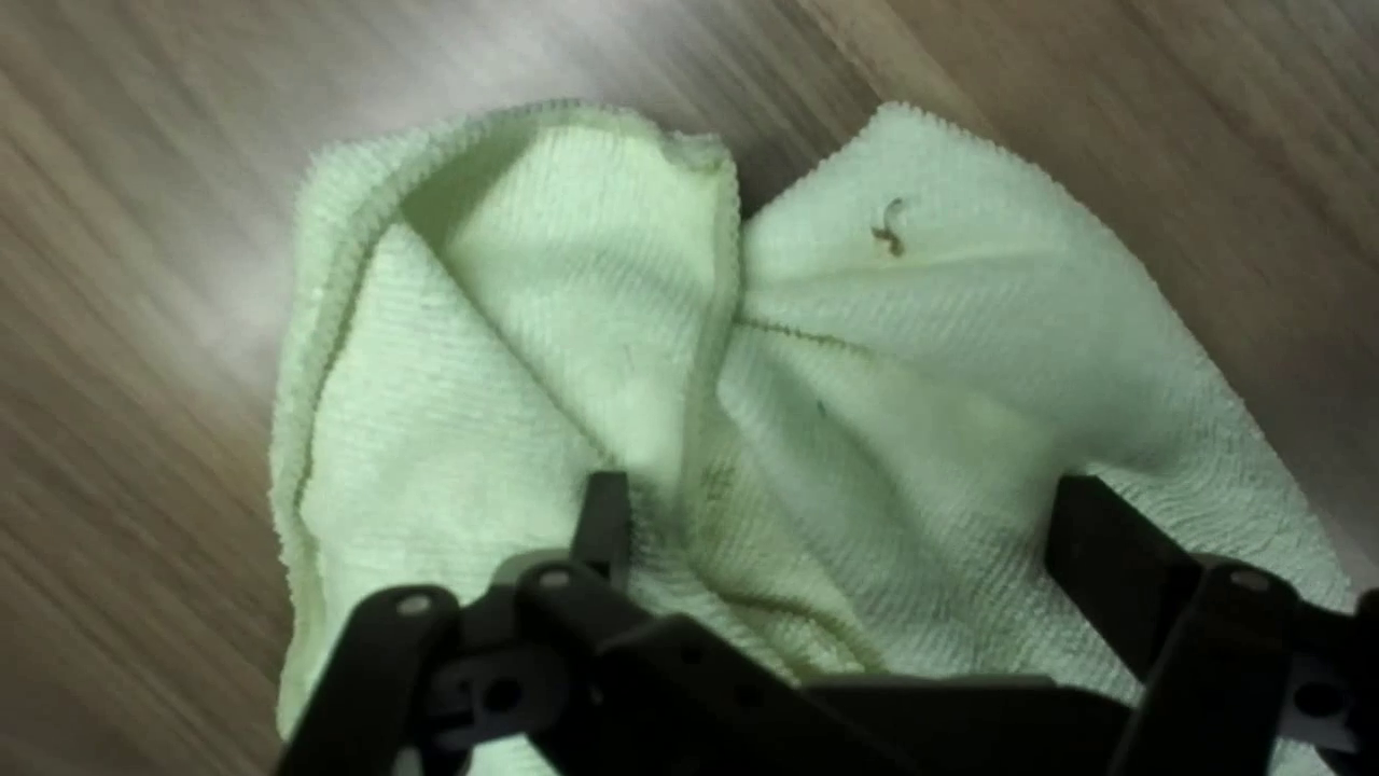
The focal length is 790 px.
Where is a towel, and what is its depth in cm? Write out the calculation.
Pixel: (845, 368)
Opposite edges: (274, 424), (1226, 384)
Size in the image = sqrt((1226 - 274)^2 + (424 - 384)^2) = 953 px
True size ≈ 18.1 cm
Distance from the camera = focal length * true size / size in the image = 790 * 18.1 / 953 = 15.0 cm
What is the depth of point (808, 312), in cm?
15.2
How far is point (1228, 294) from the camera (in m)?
0.16
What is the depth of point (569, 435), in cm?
14.6
